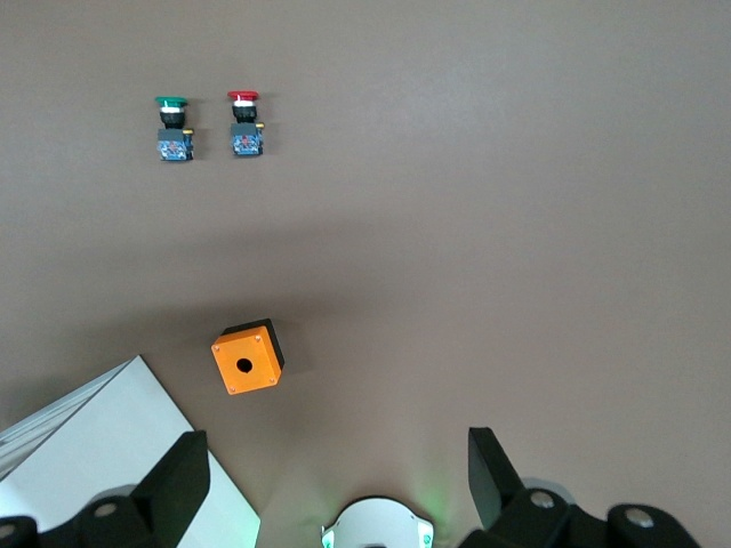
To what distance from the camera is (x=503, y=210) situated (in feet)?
2.00

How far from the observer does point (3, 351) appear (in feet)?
2.18

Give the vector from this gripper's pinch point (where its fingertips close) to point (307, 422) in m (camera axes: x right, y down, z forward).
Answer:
(-0.085, 0.175, 0.540)

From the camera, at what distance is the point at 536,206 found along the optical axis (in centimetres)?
61.0

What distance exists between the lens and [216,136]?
585 millimetres

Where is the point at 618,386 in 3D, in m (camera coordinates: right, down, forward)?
(0.391, 0.173, 0.686)

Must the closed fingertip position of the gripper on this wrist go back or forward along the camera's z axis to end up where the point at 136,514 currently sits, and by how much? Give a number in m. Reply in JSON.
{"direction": "back", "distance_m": 0.061}

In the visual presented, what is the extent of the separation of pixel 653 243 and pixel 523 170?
22.0 centimetres

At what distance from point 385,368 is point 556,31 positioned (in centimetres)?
51.2

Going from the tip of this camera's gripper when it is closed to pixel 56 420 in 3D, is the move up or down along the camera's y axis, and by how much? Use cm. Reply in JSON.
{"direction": "down", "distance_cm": 11.5}

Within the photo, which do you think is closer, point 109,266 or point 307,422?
point 109,266

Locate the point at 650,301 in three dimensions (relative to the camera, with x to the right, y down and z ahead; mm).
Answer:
(417, 39, 647)

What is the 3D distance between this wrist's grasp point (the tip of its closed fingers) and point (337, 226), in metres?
0.47

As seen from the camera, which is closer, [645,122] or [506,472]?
[506,472]

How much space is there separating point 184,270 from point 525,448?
1.975 ft

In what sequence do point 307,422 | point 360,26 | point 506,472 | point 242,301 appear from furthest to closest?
point 307,422 → point 242,301 → point 360,26 → point 506,472

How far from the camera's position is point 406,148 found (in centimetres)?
58.9

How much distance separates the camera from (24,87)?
566 mm

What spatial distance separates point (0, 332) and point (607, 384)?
3.044ft

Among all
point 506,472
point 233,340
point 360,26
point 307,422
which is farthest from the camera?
point 307,422

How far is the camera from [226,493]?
69.9cm

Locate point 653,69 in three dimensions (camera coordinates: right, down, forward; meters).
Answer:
(0.366, -0.265, 0.561)

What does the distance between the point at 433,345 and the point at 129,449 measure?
430 mm

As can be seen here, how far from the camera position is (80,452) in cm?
48.4

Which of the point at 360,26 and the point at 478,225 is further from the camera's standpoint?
the point at 478,225

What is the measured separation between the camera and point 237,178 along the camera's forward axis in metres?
0.60
